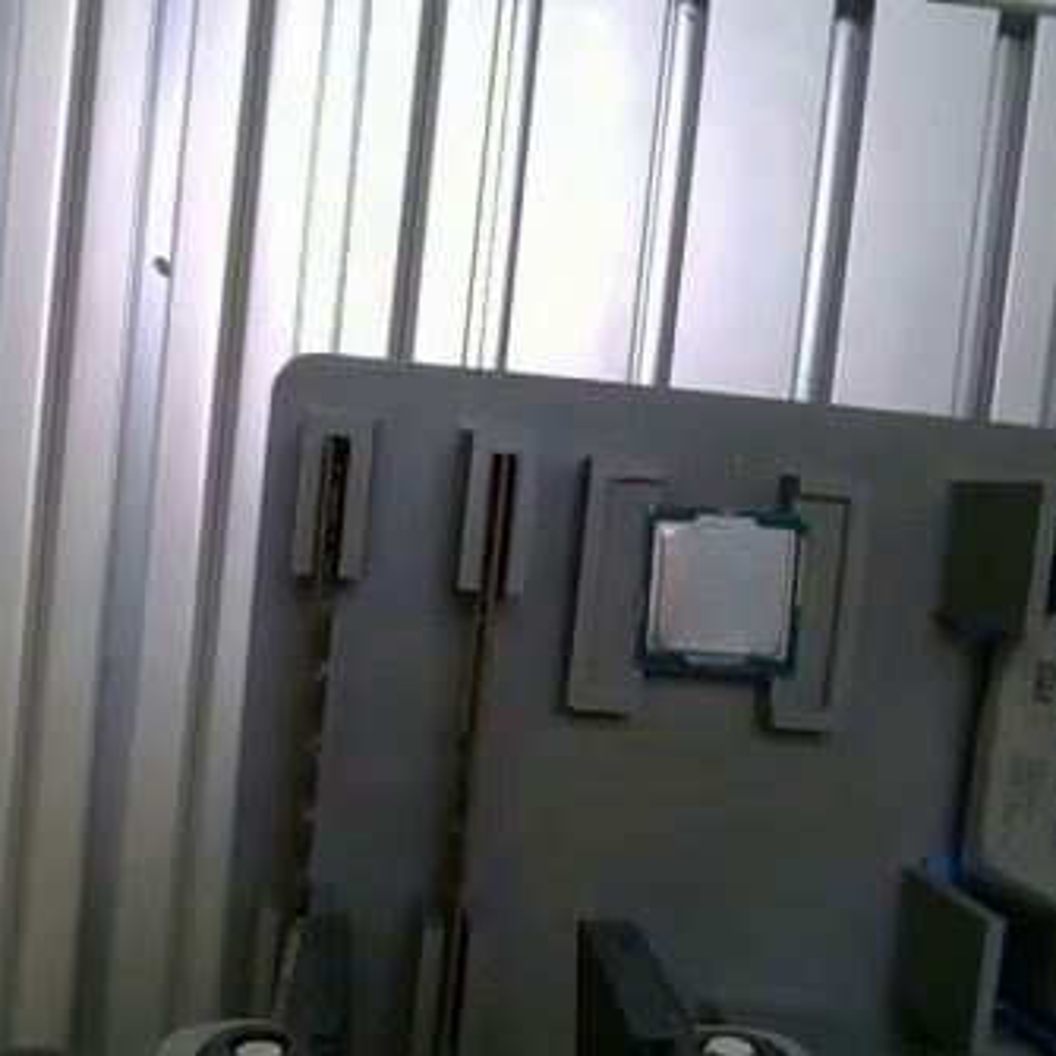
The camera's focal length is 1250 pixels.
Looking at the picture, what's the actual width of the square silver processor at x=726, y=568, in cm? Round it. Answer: 3 cm
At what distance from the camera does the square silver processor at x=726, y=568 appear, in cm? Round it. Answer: 27 cm
